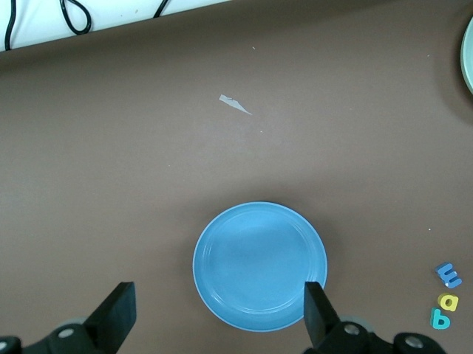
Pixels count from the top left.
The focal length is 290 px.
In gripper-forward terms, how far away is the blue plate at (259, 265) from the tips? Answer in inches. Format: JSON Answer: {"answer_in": 10.6}
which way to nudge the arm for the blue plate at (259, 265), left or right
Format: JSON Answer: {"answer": "right"}
